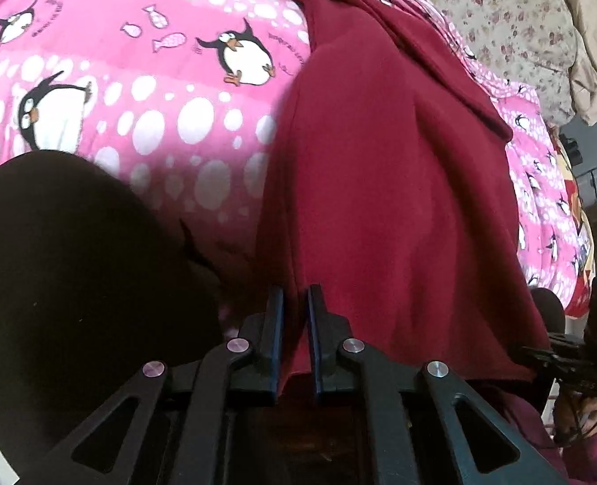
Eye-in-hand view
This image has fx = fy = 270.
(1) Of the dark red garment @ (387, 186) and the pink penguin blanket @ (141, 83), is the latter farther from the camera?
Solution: nope
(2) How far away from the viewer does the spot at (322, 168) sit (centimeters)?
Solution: about 12.8 centimeters
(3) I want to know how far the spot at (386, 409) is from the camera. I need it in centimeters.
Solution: about 5.2 centimeters
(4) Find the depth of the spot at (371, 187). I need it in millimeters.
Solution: about 140 millimeters
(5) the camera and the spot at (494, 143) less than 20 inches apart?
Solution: yep
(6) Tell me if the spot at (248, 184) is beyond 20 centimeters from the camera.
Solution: nope
